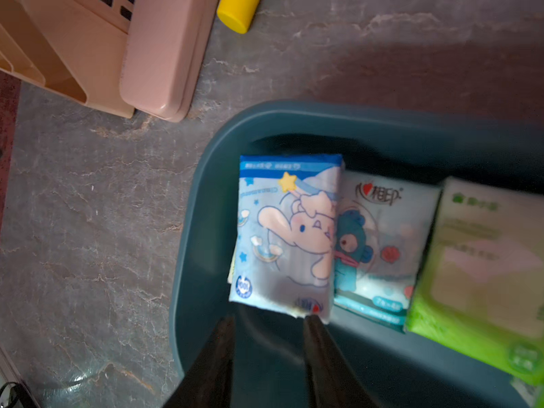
Counting items across the picture from one side, which side, right or left, should you count from for the teal bear to be counted after the green pack near (494, 268)?
a) left
b) right
=> b
For the green pack near (494, 268) to stay on its side of the gripper but get farther away, must it move left or right in the camera's view?
a) left
b) right
=> b
Which direction in the picture, right or left, would the teal bear travel if it were pushed directly toward the gripper?
a) right
b) left
=> b
